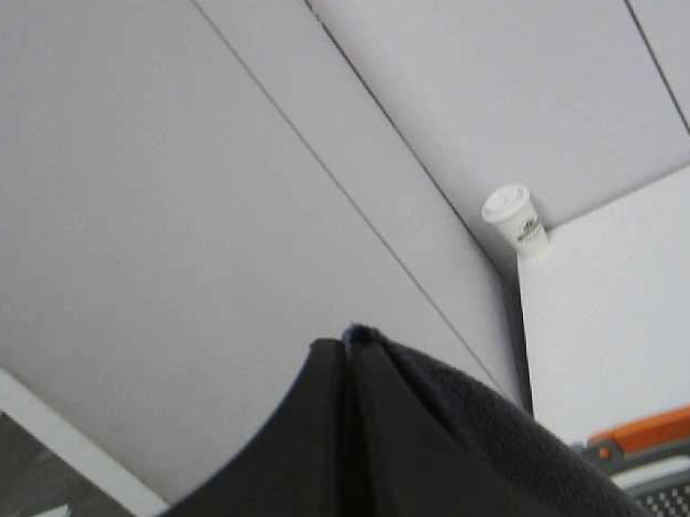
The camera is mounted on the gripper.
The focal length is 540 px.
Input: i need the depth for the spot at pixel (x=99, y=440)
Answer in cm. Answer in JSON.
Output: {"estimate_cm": 33.8}
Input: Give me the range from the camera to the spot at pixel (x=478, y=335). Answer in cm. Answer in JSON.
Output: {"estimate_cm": 82.2}
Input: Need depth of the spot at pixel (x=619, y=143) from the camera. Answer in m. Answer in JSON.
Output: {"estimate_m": 0.930}
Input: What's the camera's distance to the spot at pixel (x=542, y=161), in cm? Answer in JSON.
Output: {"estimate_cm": 97.7}
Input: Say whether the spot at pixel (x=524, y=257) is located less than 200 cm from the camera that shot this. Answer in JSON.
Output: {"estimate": true}
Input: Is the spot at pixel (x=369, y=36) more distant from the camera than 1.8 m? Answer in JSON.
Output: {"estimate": false}
